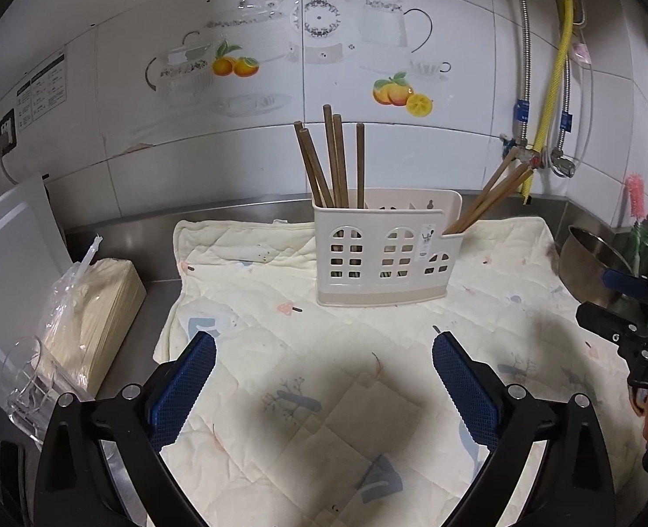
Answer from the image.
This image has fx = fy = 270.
Prompt: Now determine: the spot at pixel (214, 467) or the spot at pixel (446, 84), which is farther from the camera?
Response: The spot at pixel (446, 84)

Prompt: Taking depth into account, what's the distance between the spot at pixel (446, 84) and the spot at pixel (214, 467)? Report lengths in centimetres.
Response: ~56.9 cm

Prompt: The spot at pixel (387, 251) is how far from the camera? Report lengths in centimetres.
Response: ~31.3 cm

